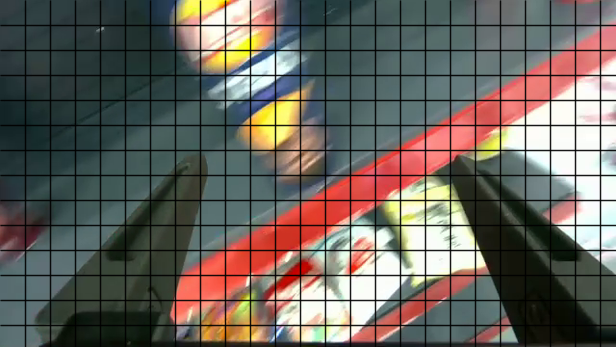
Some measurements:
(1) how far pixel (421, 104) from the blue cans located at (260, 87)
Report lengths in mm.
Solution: 182 mm
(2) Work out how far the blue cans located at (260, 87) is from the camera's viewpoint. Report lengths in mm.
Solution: 211 mm
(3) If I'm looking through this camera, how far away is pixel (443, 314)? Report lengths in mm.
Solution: 917 mm
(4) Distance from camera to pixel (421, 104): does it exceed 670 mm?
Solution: no
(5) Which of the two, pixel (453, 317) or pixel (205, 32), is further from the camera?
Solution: pixel (453, 317)
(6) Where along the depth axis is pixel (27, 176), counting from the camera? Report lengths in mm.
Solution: 472 mm
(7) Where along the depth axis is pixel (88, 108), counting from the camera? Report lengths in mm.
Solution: 450 mm
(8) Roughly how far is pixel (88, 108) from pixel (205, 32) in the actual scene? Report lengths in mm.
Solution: 368 mm
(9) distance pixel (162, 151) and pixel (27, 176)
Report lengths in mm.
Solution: 227 mm
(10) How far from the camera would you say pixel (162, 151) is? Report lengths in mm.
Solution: 431 mm
